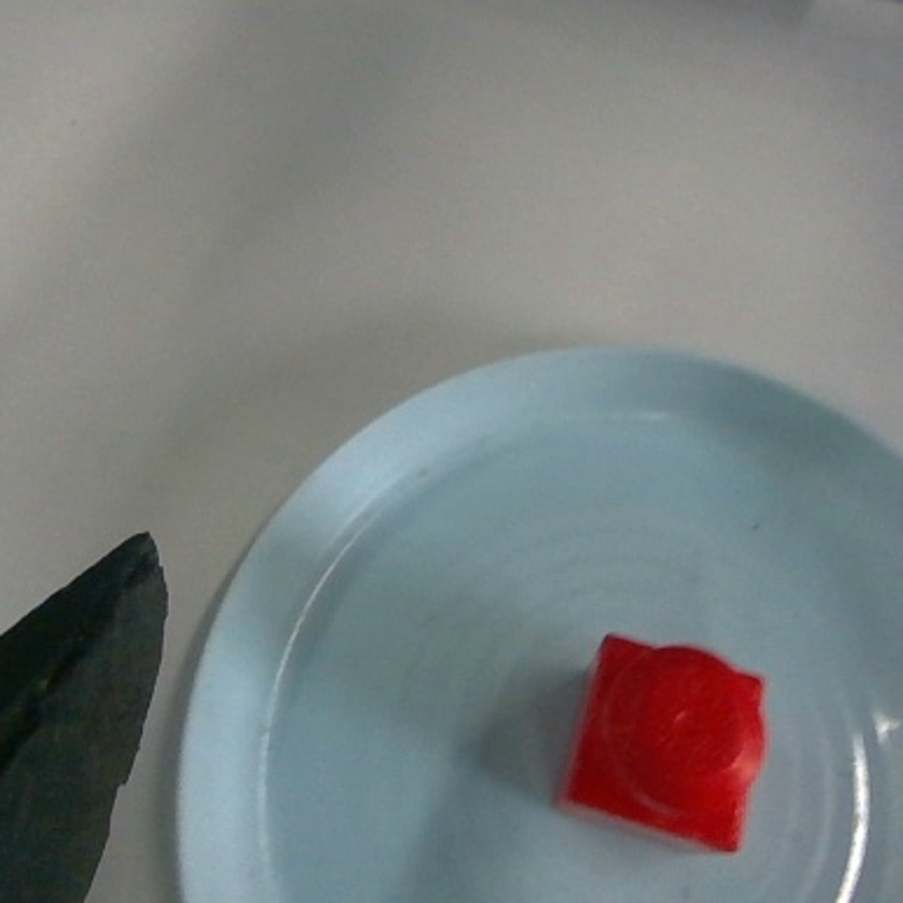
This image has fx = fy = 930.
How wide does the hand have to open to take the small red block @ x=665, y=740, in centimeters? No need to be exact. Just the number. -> 3
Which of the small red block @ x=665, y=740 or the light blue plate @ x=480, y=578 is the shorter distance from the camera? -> small red block
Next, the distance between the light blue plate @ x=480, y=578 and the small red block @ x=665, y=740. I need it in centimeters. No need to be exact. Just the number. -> 7
